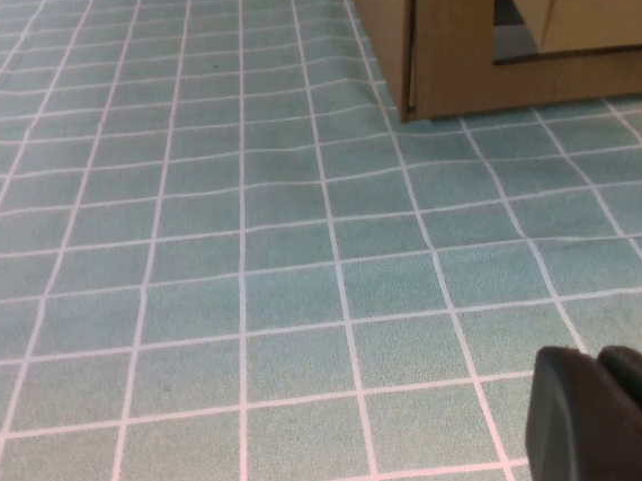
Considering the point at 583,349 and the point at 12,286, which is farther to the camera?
the point at 12,286

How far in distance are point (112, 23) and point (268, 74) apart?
0.627 ft

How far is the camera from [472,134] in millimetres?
425

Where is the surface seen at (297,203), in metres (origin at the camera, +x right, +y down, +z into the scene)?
(-0.013, -0.021, 0.381)

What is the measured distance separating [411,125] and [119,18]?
0.33m

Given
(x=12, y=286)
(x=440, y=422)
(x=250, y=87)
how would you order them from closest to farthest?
(x=440, y=422) < (x=12, y=286) < (x=250, y=87)

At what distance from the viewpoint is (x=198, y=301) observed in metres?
0.32

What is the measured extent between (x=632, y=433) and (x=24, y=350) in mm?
284

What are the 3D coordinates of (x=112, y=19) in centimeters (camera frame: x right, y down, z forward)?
(-18.6, -19.7, 62.2)

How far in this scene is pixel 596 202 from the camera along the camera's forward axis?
0.36 m

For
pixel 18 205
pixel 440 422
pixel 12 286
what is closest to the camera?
pixel 440 422

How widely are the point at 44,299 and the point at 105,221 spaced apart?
6.3 centimetres

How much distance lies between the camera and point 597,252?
1.086ft

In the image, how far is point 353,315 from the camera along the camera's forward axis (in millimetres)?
309

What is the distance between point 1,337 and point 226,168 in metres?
0.16

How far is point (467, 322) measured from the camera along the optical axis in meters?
0.30

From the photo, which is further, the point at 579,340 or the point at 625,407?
the point at 579,340

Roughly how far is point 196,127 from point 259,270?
0.16m

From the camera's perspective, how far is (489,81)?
422mm

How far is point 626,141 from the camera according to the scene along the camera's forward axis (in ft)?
1.33

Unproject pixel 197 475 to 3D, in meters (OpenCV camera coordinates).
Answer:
(-0.045, 0.086, 0.251)

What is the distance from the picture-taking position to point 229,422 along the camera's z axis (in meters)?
0.27
